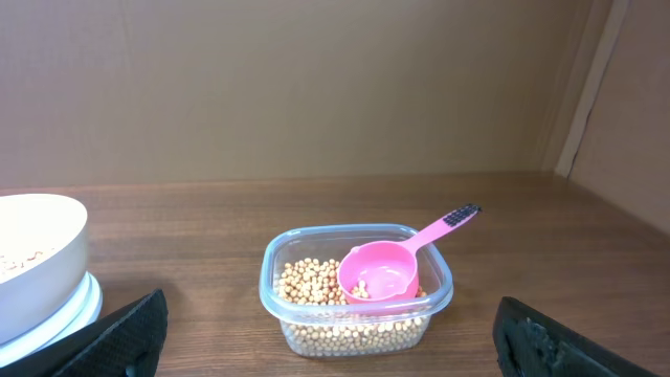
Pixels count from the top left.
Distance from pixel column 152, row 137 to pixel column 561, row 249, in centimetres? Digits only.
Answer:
64.4
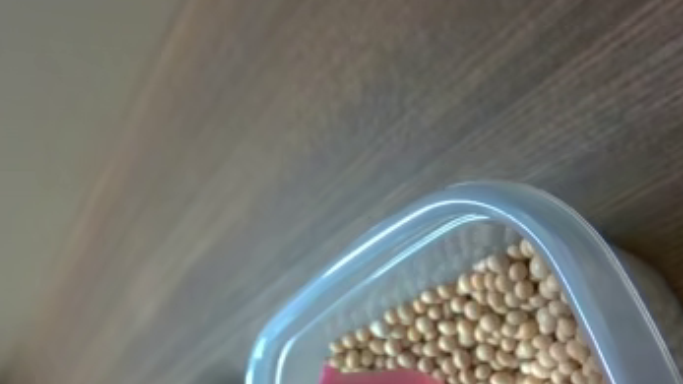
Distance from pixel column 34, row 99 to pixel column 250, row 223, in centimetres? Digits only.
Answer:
24.9
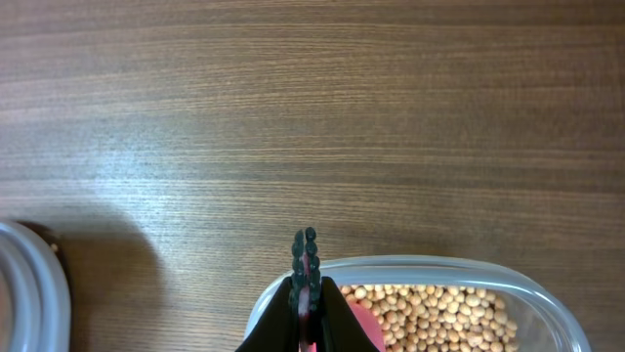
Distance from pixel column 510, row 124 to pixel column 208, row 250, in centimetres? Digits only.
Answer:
23.9
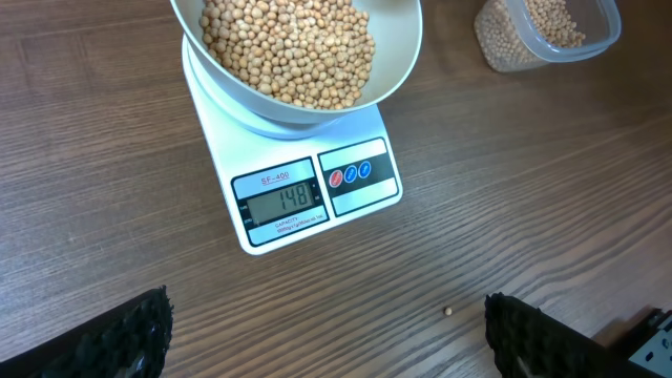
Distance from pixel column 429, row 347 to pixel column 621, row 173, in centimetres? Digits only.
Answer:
37.5
